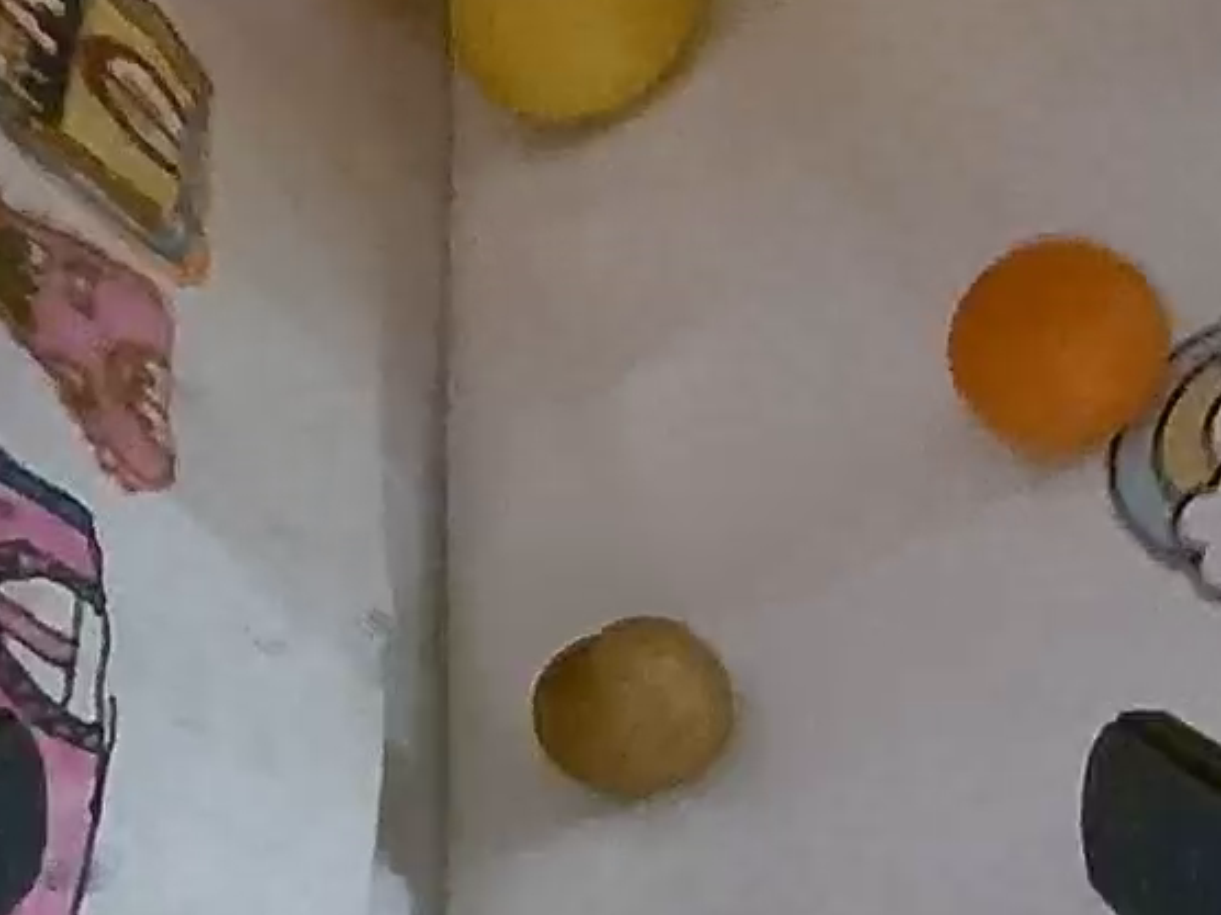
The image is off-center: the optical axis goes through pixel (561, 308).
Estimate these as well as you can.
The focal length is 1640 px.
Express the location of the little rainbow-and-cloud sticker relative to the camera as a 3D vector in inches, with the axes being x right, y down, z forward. 3.6, 0.7, 8.8
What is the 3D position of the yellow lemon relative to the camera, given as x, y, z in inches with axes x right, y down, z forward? 0.1, -3.0, 14.9
